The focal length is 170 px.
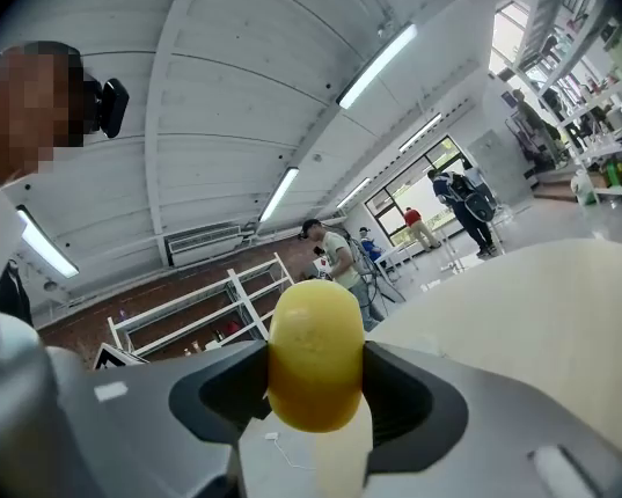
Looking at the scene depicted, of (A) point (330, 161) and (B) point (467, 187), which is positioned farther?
(A) point (330, 161)

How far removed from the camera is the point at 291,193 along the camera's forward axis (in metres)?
3.668

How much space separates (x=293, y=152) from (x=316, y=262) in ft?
8.252

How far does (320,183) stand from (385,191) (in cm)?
281.7

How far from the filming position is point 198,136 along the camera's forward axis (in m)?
1.512

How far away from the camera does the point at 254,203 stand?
324.2cm

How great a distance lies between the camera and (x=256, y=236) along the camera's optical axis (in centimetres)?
387.2

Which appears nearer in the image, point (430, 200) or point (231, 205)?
point (231, 205)

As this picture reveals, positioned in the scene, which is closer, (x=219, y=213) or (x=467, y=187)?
(x=467, y=187)

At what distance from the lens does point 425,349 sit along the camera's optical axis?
1.118 ft

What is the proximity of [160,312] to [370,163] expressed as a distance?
197.56 inches

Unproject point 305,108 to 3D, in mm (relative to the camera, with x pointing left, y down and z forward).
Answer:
(84, -1781, 1896)

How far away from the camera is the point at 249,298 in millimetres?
2906

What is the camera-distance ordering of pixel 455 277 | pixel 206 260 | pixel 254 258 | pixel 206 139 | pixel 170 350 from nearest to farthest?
pixel 455 277 < pixel 206 139 < pixel 170 350 < pixel 206 260 < pixel 254 258

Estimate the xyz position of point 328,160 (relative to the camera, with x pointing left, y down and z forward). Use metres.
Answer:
(-0.332, -1.746, 3.247)

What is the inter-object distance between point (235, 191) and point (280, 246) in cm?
222.4

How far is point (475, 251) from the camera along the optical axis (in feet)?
8.145

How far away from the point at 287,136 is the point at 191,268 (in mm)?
2966

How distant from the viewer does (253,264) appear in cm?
395.4

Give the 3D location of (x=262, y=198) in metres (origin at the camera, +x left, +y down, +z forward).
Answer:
(0.935, -0.974, 3.264)

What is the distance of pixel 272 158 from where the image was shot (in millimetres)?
2453

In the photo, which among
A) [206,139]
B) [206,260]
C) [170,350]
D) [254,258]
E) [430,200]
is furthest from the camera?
[430,200]

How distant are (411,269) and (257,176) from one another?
4.385 meters
